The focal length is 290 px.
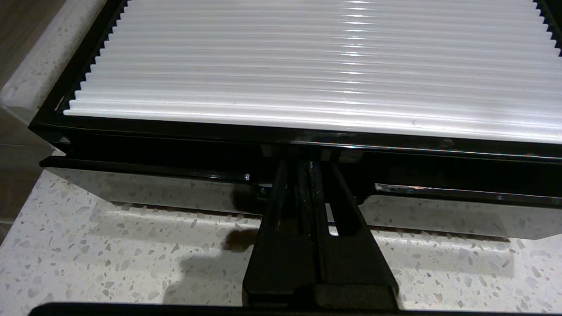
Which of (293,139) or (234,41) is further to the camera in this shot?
(234,41)

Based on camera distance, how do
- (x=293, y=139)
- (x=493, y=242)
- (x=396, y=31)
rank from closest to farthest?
1. (x=293, y=139)
2. (x=396, y=31)
3. (x=493, y=242)

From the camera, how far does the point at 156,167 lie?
11.0 cm

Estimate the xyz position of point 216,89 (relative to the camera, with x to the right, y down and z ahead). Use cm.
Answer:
(-2.5, -2.8, 11.1)

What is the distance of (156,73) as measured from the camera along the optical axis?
4.62 inches

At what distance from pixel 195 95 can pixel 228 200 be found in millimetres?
46

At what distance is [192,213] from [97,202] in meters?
0.058

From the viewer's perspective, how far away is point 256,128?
0.101 metres

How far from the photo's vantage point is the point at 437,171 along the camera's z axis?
100mm

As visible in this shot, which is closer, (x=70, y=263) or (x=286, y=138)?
(x=286, y=138)

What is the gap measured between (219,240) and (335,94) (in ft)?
0.312

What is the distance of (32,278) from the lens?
0.476ft

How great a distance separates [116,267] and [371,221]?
0.129 metres

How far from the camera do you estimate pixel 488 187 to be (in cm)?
10.3

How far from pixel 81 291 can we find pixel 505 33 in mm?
229

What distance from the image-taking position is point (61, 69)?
16.3 cm

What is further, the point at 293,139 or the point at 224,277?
the point at 224,277

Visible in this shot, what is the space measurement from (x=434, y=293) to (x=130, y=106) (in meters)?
0.157

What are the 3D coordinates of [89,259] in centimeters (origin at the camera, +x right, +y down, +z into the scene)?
(-10.0, 5.1, 14.8)

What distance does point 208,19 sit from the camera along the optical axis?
133mm

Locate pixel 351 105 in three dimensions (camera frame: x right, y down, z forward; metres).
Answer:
(0.025, -0.020, 0.104)

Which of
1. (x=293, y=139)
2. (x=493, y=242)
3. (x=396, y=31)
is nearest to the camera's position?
(x=293, y=139)

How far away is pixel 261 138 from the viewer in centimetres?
9.9
